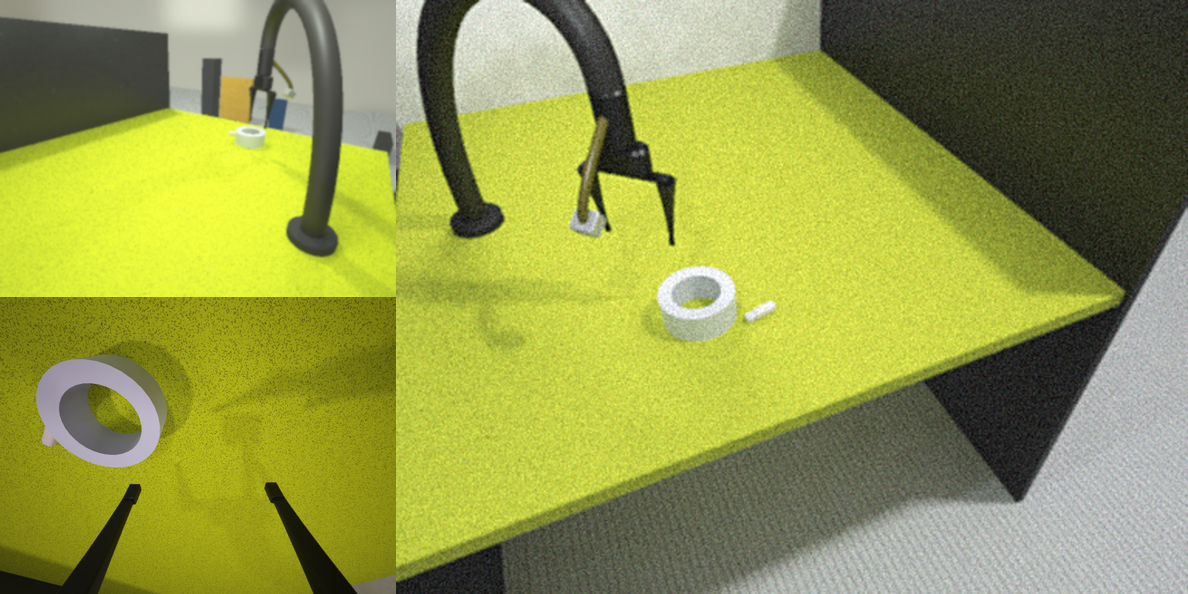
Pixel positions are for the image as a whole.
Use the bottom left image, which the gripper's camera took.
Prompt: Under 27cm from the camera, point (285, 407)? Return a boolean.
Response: true

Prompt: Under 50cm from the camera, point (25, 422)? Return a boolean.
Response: true

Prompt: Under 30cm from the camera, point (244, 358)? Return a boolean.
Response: true

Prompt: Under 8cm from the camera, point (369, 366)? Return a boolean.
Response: false

